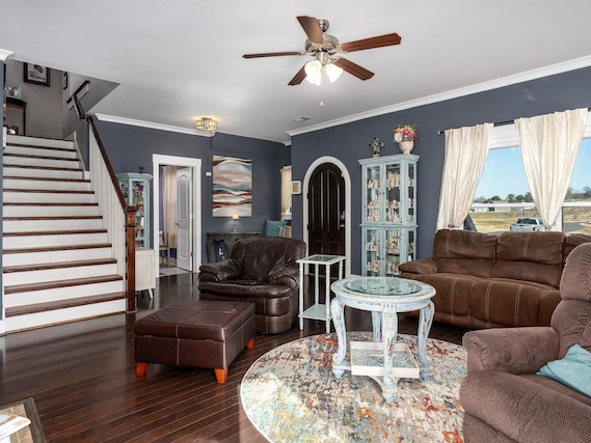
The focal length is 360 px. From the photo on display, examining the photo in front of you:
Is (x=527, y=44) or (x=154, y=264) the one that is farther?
(x=154, y=264)

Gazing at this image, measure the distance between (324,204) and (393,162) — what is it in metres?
1.75

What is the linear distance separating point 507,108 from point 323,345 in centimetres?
350

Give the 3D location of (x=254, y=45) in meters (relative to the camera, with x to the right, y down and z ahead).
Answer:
(-0.37, -1.61, 3.33)

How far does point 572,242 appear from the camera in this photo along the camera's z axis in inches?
136

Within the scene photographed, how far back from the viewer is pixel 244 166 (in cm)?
774

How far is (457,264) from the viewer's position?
4212mm

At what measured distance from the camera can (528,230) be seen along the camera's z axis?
4265 mm

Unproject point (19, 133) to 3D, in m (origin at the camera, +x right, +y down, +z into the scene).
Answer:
(-5.78, -1.85, 7.71)

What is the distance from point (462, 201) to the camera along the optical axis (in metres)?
4.61

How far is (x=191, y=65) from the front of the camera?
152 inches

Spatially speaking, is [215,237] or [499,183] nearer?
[499,183]

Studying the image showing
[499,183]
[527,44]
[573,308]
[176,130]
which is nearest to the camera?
[573,308]

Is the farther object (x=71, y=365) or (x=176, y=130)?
(x=176, y=130)

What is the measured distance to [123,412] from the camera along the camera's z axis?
226cm

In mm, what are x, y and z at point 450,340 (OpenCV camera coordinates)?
(1482, 1143, 3461)

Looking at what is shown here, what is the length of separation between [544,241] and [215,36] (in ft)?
12.2

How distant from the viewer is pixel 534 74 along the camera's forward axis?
13.2ft

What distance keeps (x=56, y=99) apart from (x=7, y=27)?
599 centimetres

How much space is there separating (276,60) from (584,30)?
8.96 ft

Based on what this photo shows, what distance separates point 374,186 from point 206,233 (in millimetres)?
3604

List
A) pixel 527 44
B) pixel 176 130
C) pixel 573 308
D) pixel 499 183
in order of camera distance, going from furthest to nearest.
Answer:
pixel 176 130 > pixel 499 183 > pixel 527 44 > pixel 573 308

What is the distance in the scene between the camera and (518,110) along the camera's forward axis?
4.20 meters
